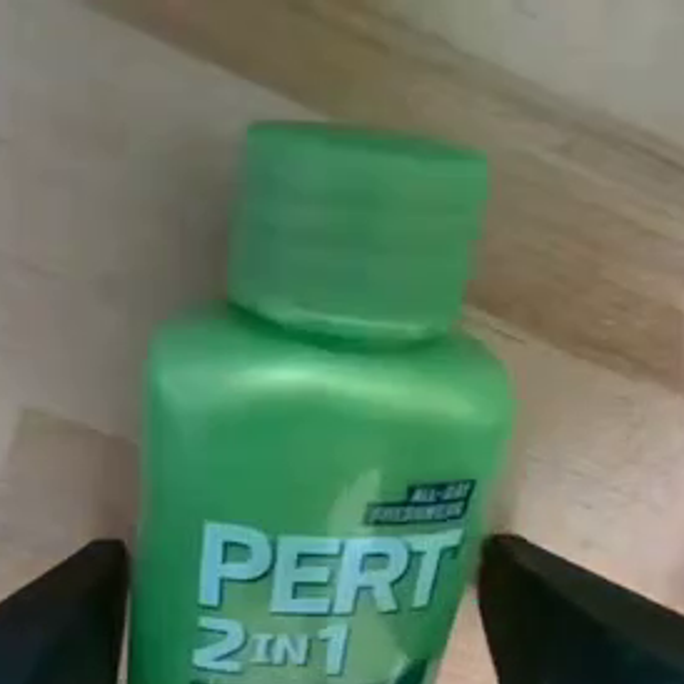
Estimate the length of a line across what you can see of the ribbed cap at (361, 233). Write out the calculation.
Actual size ≈ 2.2 cm
Edge pixels: (235, 215), (473, 249)
Apparent size = √((473 - 235)² + (249 - 215)²) = 240 px
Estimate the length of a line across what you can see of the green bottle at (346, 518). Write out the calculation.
Actual size ≈ 3.4 cm
Edge pixels: (144, 505), (482, 528)
Apparent size = √((482 - 144)² + (528 - 505)²) = 339 px
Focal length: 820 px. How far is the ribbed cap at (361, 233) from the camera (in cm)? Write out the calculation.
Distance = focal length · actual size / apparent size = 820 · 2.2 / 240 = 7.5 cm
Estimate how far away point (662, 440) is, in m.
0.094
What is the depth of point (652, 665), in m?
0.070
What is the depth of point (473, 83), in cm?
7.7
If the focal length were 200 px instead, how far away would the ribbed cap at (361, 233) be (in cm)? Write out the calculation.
Distance = focal length · actual size / apparent size = 200 · 2.2 / 240 = 1.8 cm
